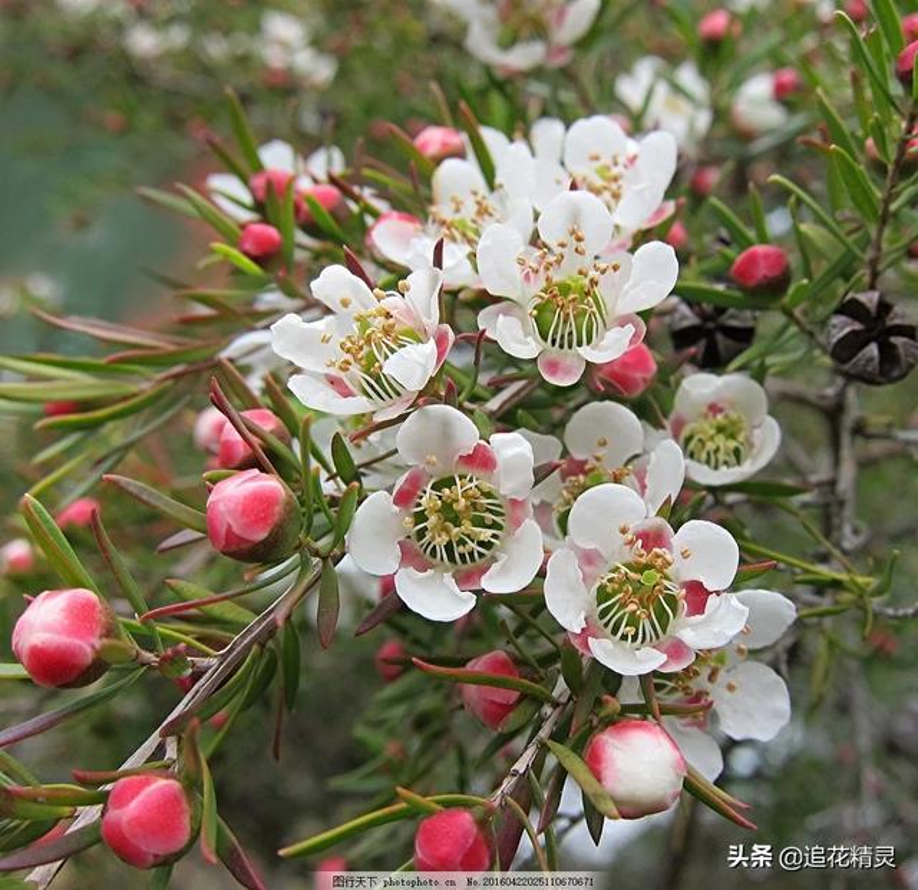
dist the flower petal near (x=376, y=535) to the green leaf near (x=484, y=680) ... 0.7 inches.
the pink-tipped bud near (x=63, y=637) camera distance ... 5.3 inches.
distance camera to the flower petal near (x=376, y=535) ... 5.6 inches.
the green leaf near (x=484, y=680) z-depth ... 5.4 inches.
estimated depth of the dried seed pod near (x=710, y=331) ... 6.8 inches.
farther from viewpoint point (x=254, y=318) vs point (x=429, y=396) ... Point (x=254, y=318).
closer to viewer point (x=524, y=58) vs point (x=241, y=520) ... Point (x=241, y=520).
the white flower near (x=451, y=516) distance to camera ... 5.9 inches.
